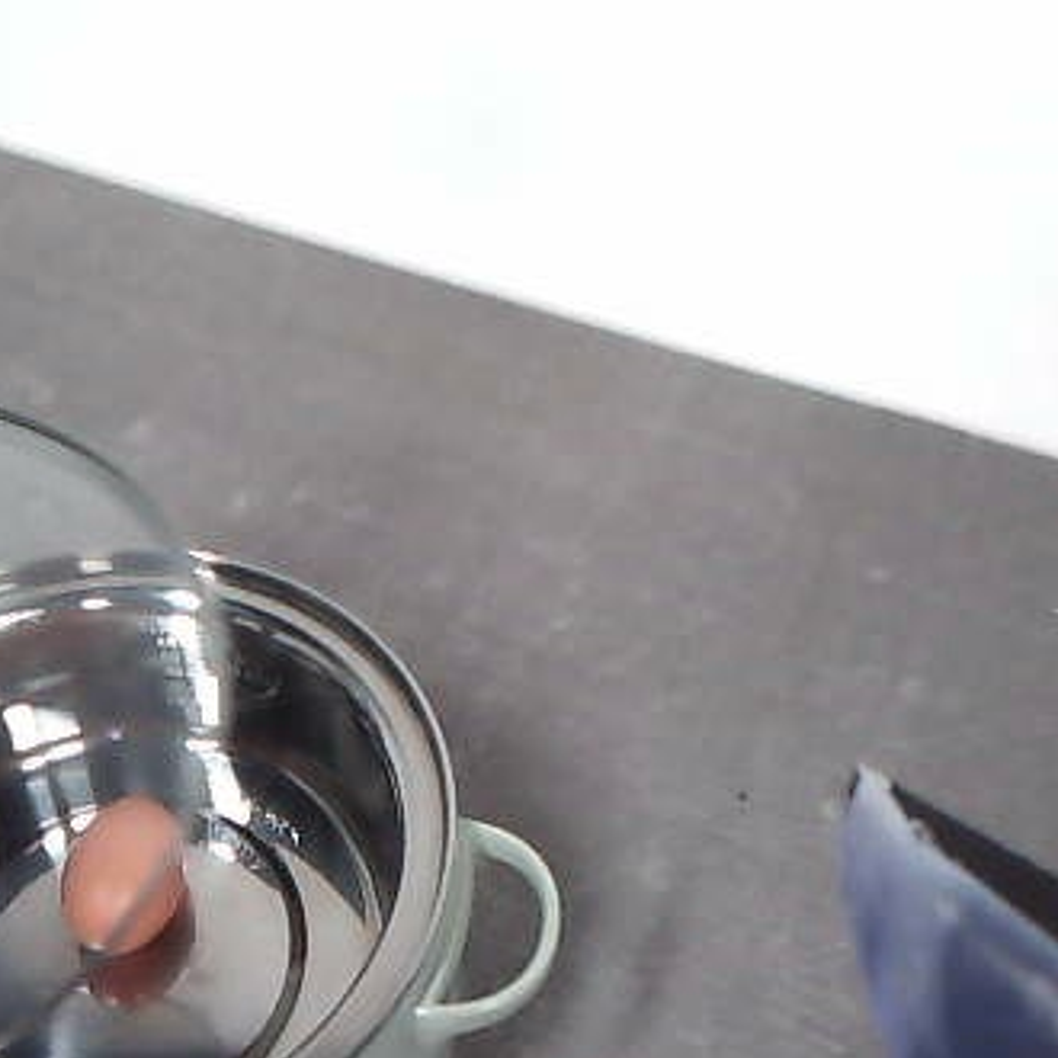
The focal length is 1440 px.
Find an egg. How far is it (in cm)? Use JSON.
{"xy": [120, 886], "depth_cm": 50.1}
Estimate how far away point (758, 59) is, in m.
0.73
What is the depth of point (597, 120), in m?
0.79
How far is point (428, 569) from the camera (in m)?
0.73
